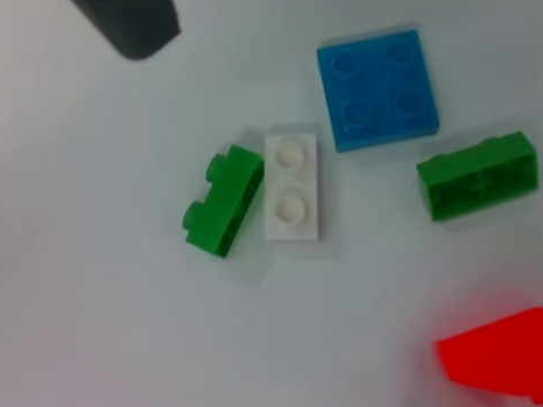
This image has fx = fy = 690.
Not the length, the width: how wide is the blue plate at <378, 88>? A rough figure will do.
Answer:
31 millimetres
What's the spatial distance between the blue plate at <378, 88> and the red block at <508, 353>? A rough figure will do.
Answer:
81 millimetres
